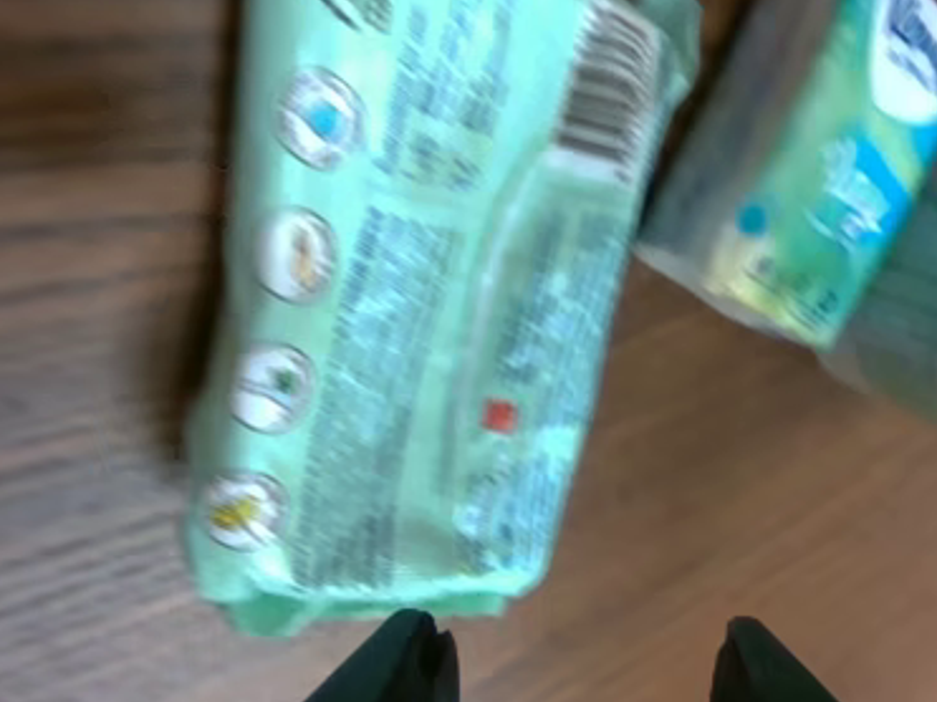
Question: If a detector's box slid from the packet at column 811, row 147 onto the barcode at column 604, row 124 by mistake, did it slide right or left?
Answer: left

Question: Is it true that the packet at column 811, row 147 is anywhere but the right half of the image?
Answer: no

